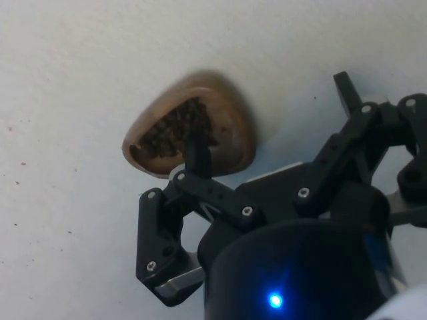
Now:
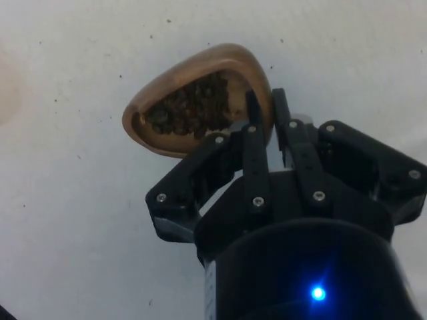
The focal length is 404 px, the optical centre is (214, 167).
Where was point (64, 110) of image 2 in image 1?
out of view
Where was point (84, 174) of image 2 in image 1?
[45, 309]
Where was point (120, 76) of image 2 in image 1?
[16, 224]
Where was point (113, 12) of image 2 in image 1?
out of view
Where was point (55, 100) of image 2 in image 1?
out of view
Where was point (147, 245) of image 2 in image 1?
out of view
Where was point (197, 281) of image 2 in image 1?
out of view
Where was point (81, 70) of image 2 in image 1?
out of view
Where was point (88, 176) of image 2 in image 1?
[49, 310]
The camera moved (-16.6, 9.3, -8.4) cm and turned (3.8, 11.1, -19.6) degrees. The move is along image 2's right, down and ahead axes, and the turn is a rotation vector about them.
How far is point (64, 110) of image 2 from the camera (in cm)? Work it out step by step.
In image 1: out of view, so can't triangulate
Depth ≈ 44.3 cm
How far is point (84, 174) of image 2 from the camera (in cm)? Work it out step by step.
In image 1: (45, 309)
Lens distortion: small
With the camera's turn undone = (45, 309) rotated by (-3.8, -11.1, 19.6) degrees = (-111, 269)
Parallax in x = -111 − 84 = -195 px
Pixels from centre = -111 − 214 = -325 px
Depth = (focal length × move right − pixels from centre × move ahead) / parallax = (404 × (-16.6) − (-325) × (-8.4)) / (-195) = (-6706.4 − 2730) / (-195) = -9436.4 / (-195) = 48.4 cm
